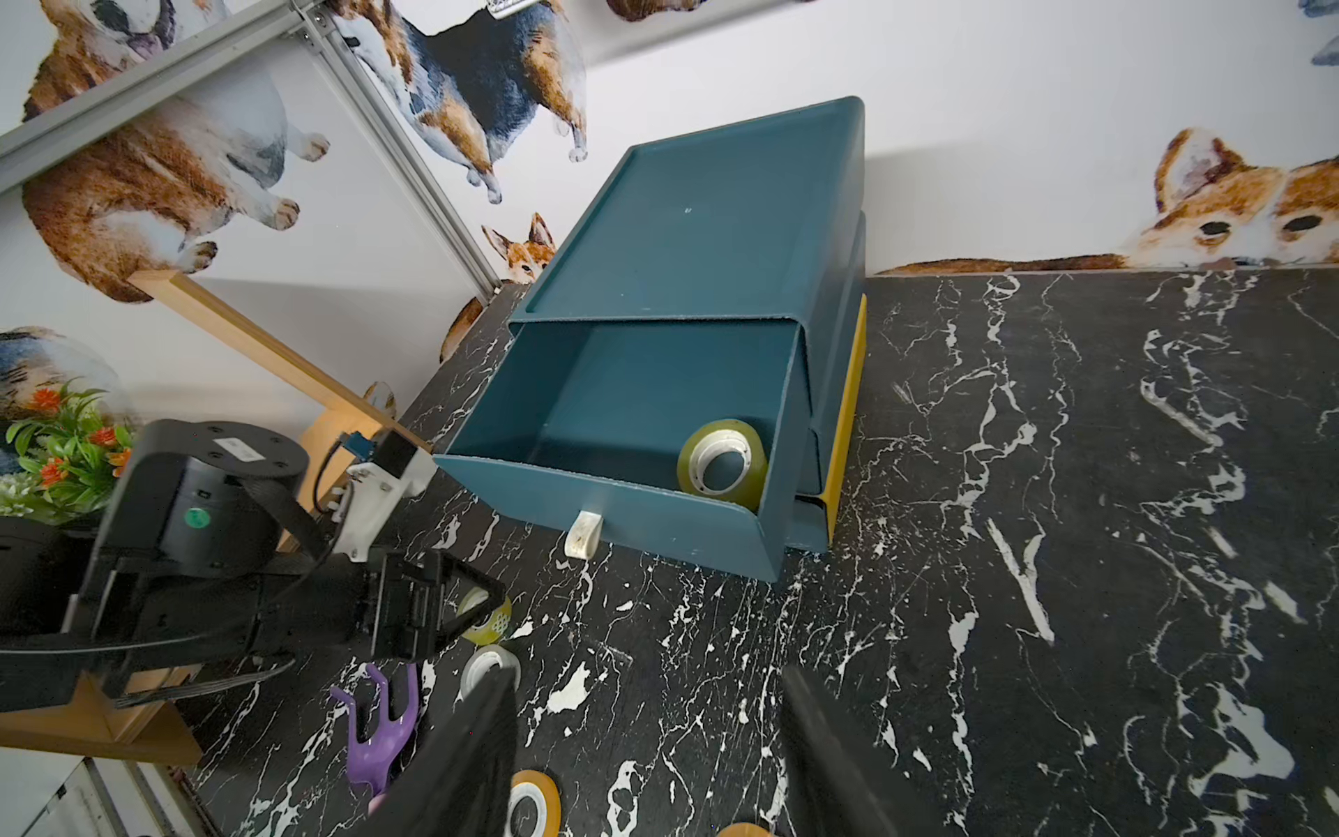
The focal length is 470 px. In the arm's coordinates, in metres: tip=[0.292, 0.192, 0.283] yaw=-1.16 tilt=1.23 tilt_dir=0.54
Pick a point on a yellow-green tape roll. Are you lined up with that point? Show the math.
Yellow-green tape roll: at (722, 437)
Where the gripper would land, going straight down: (806, 822)
Gap right in the image ≈ 0.005 m, after correcting for the viewing angle (in raw pixels, the point is left of the landing spot)
Gap up in the image ≈ 0.142 m
Image right, in the arm's axes = (cos(yaw), sin(yaw)) = (cos(-1.16), sin(-1.16)) = (0.399, -0.917)
Image up, in the arm's axes = (-sin(yaw), cos(yaw)) = (0.917, 0.399)
Move = gap right × image right + gap up × image up = 0.005 × (0.399, -0.917) + 0.142 × (0.917, 0.399) = (0.132, 0.052) m
New position = tip + move = (0.292, 0.192) + (0.132, 0.052) = (0.424, 0.244) m
Length of the move = √(0.132² + 0.052²) = 0.142 m
Lined up (within 0.02 m)? 0.142 ≥ 0.02, so no
